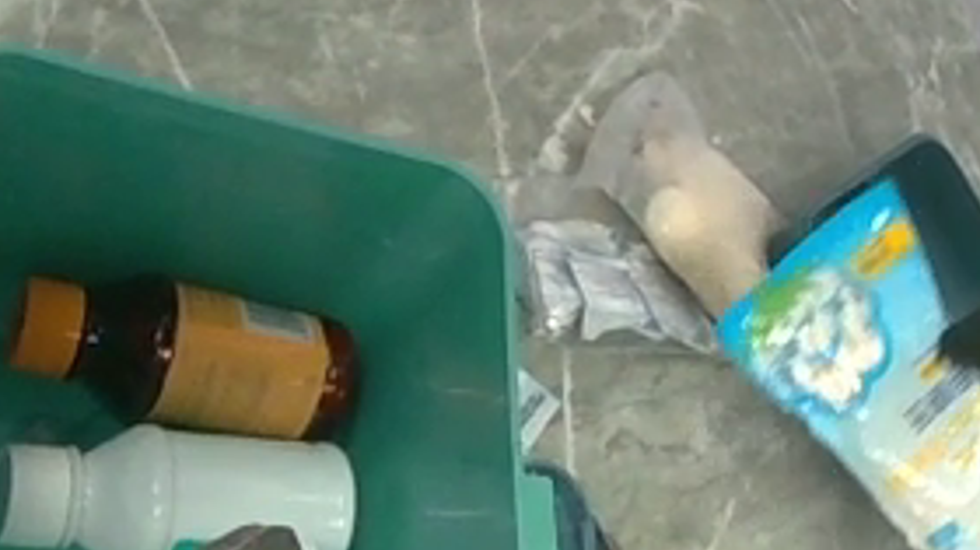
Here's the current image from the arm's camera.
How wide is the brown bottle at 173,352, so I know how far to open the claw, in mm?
Roughly 43 millimetres.
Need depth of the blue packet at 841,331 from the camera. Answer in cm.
Roughly 51.7 centimetres.
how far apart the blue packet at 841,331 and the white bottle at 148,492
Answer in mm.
About 252 millimetres apart.
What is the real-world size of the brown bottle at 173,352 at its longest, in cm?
Estimated 10.1 centimetres.
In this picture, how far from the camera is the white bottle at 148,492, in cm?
Somewhere near 39.0 centimetres.
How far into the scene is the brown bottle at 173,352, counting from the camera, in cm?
I'd say 40.9 centimetres.
